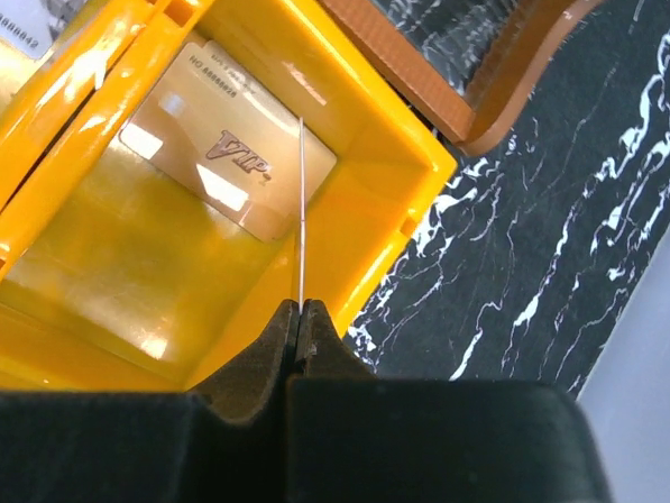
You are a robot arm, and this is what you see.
Say the depth of pixel x=283, y=237. Answer in a sentence.
Answer: Pixel x=283, y=237 appears at a camera distance of 25.1 cm.
Say the depth of pixel x=658, y=69. Answer in a sentence.
Answer: Pixel x=658, y=69 appears at a camera distance of 37.4 cm.
Say the depth of pixel x=586, y=145. Answer in a sentence.
Answer: Pixel x=586, y=145 appears at a camera distance of 35.3 cm.
Say the depth of pixel x=645, y=435. Answer in a sentence.
Answer: Pixel x=645, y=435 appears at a camera distance of 39.9 cm.
Say the depth of pixel x=418, y=49. Answer in a sentence.
Answer: Pixel x=418, y=49 appears at a camera distance of 26.7 cm.
Say the depth of pixel x=5, y=184. Answer in a sentence.
Answer: Pixel x=5, y=184 appears at a camera distance of 12.8 cm.
